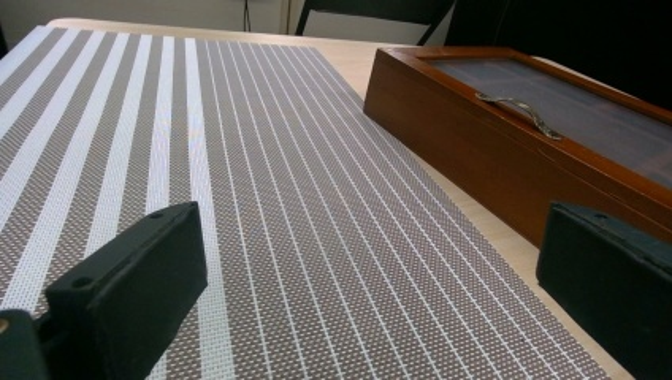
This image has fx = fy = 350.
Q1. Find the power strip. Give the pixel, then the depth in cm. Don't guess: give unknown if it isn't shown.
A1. unknown

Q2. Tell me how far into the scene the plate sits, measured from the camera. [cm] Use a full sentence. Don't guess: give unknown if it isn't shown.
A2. unknown

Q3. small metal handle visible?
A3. yes

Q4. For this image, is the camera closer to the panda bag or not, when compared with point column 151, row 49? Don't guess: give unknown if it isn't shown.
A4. unknown

